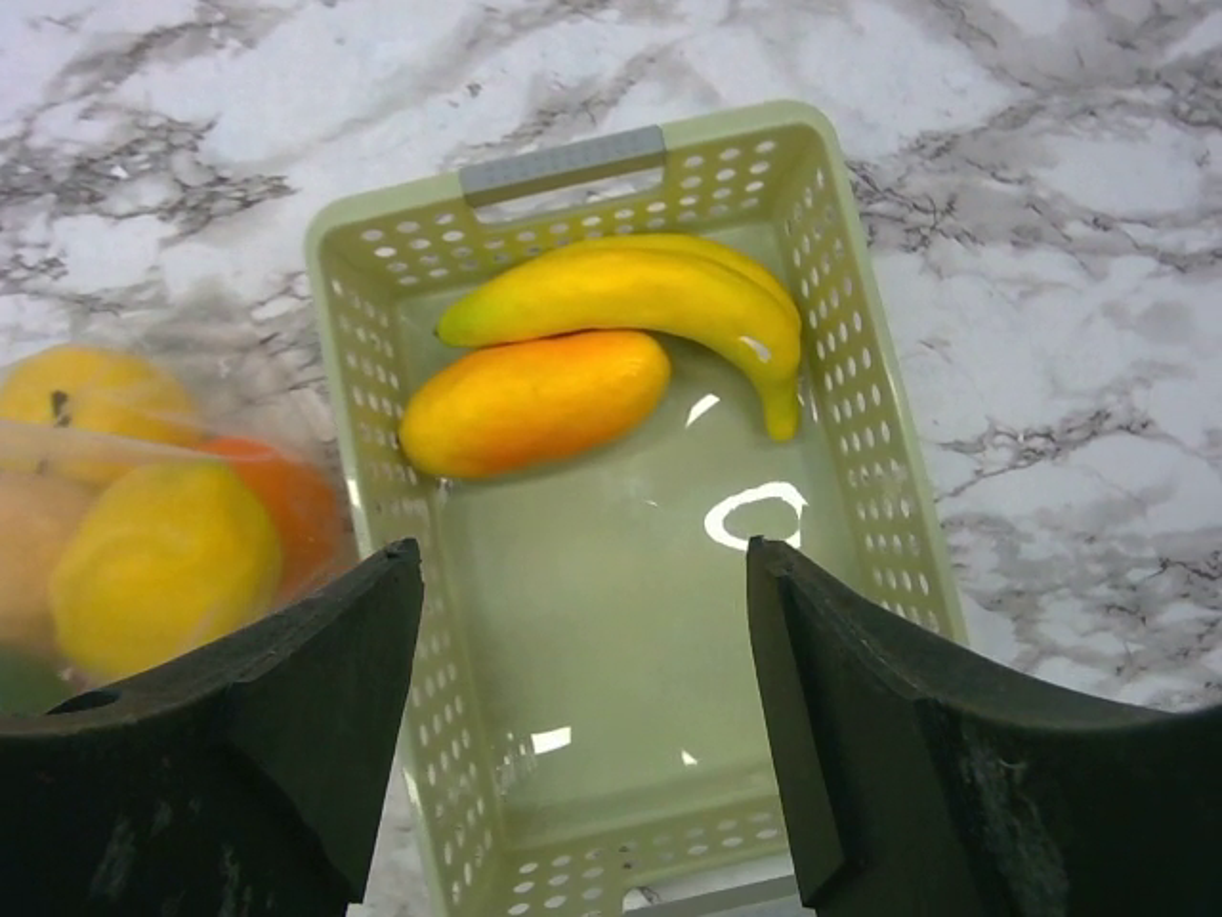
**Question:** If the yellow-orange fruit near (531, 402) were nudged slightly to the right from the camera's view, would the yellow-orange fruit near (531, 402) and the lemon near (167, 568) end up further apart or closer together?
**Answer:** Further apart.

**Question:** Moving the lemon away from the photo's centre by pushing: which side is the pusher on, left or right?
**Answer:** Right.

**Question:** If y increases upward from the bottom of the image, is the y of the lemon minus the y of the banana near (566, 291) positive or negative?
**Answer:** Negative.

